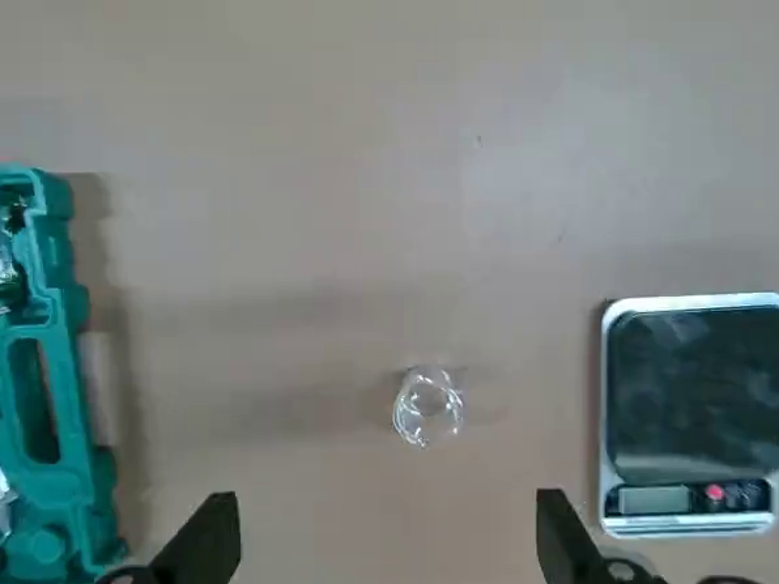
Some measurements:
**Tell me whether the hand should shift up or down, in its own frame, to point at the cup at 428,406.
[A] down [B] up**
[A]

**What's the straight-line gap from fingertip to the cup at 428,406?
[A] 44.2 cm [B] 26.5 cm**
[B]

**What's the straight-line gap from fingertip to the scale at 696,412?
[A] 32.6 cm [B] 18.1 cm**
[A]

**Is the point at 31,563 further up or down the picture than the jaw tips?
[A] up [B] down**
[B]

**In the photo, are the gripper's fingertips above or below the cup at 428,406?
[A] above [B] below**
[B]

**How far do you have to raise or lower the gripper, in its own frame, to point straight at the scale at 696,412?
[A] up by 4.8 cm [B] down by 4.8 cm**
[B]

